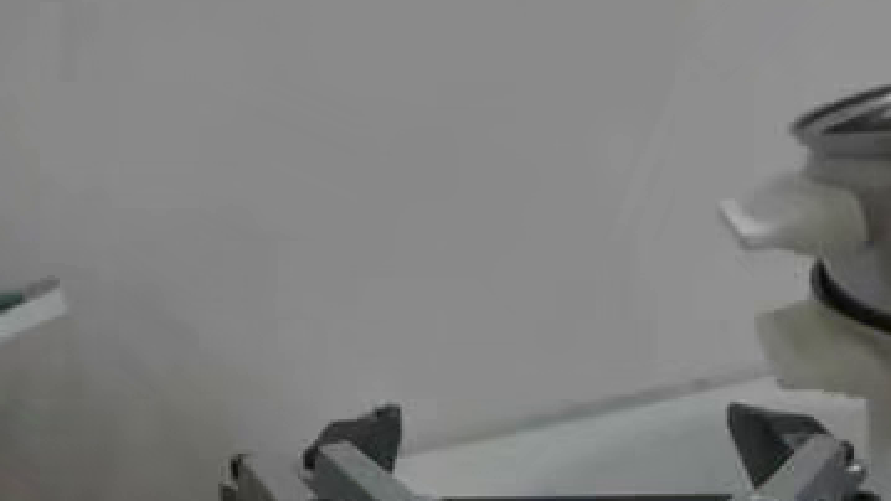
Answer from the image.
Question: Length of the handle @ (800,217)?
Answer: 0.055 m.

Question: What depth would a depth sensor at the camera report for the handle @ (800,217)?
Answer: 0.307 m.

